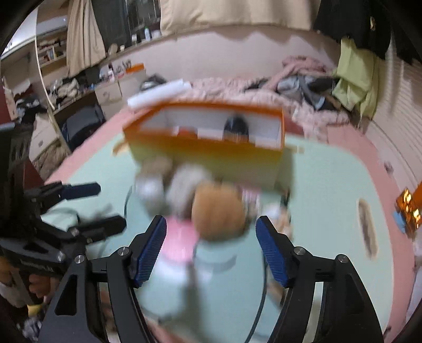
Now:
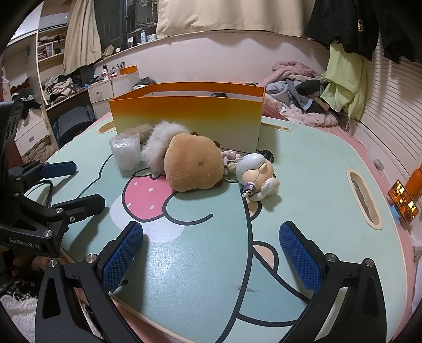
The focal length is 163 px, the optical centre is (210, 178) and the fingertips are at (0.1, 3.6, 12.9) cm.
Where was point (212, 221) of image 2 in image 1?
[235, 266]
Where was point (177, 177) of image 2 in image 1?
[205, 232]
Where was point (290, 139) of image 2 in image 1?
[306, 165]
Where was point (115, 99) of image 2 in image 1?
[130, 129]
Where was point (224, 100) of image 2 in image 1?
[246, 146]
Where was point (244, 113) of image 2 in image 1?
[264, 156]
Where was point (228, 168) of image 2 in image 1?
[248, 217]
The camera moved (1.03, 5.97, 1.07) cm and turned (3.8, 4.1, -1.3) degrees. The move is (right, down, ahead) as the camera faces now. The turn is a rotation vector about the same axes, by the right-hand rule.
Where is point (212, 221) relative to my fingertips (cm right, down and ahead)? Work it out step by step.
Match in image 1: (235, 266)
Lens distortion: too large to triangulate
Estimated depth ~ 12.2 cm
Right of the camera = (x - centre x) * depth / focal length = (212 - 210) * 12.2 / 163 = 0.1 cm
Down from the camera = (y - centre y) * depth / focal length = (221 - 178) * 12.2 / 163 = 3.2 cm
From the fingertips = (right, down, depth) - fingertips = (0.1, 3.2, 12.2) - (0.1, 3.6, 12.9) = (0.0, -0.4, -0.7) cm
If I closed now, would that point be between the fingertips? yes
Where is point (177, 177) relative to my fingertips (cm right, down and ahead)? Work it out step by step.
Match in image 1: (205, 232)
Lens distortion: small
Corrected for the turn = (205, 232) rotated by (-3.8, -4.1, 1.3) degrees = (192, 244)
Shift in y = 244 - 177 = 67 px
Pixels from centre = 244 - 178 = 66 px
Depth = (focal length * move down - pixels from centre * move ahead) / shift = (163 * 5.97 - 66 * 1.07) / 67 = (973.11 - 70.62) / 67 = 902.49 / 67 = 13.5 cm
Right of the camera = (x - centre x) * depth / focal length = (177 - 210) * 13.5 / 163 = -2.7 cm
Down from the camera = (y - centre y) * depth / focal length = (177 - 178) * 13.5 / 163 = -0.1 cm
From the fingertips = (right, down, depth) - fingertips = (-2.7, -0.1, 13.5) - (0.1, 3.6, 12.9) = (-2.8, -3.7, 0.6) cm
If I closed now, would that point be between the fingertips? no
